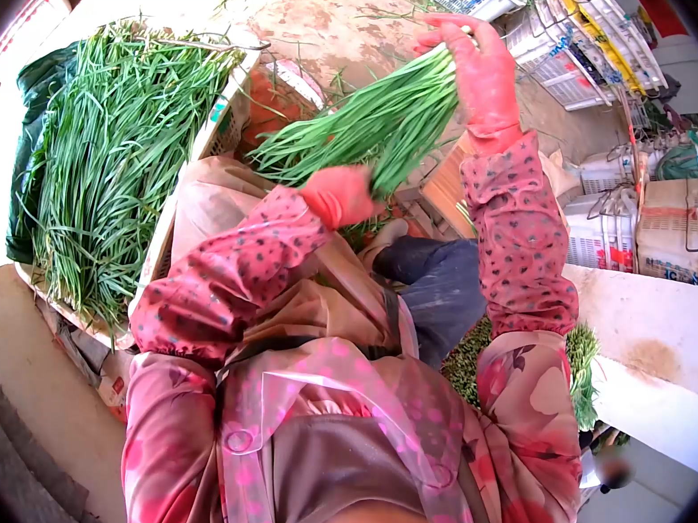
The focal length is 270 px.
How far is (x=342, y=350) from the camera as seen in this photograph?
221 millimetres

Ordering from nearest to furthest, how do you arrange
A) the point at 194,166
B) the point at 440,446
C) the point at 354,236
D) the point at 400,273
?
the point at 440,446 → the point at 194,166 → the point at 400,273 → the point at 354,236

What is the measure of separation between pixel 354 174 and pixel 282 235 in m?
0.136

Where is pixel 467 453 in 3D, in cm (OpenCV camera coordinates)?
(10.2, 16.5, 17.5)

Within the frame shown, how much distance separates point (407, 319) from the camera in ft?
1.530

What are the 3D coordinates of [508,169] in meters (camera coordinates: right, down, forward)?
(0.144, -0.083, 0.205)

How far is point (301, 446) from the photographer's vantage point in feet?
0.564

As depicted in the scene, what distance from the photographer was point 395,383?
0.804 ft

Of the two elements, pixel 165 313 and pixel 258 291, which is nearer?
pixel 165 313

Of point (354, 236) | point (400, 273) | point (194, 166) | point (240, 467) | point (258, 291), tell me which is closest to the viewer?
point (240, 467)

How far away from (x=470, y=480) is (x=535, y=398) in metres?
0.094

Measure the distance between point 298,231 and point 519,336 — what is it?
10.20 inches

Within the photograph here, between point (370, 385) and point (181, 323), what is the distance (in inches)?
6.78

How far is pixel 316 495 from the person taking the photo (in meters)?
0.133

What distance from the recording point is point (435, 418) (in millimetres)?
210

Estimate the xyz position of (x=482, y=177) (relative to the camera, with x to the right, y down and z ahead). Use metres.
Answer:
(0.126, -0.079, 0.226)

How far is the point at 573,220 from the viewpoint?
111.2 centimetres

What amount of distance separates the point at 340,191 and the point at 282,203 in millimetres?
75

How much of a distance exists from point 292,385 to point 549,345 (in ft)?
0.816

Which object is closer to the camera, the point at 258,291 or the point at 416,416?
the point at 416,416

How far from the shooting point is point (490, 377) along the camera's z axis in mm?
264

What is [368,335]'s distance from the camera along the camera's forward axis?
14.77 inches

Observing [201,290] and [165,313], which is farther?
[201,290]
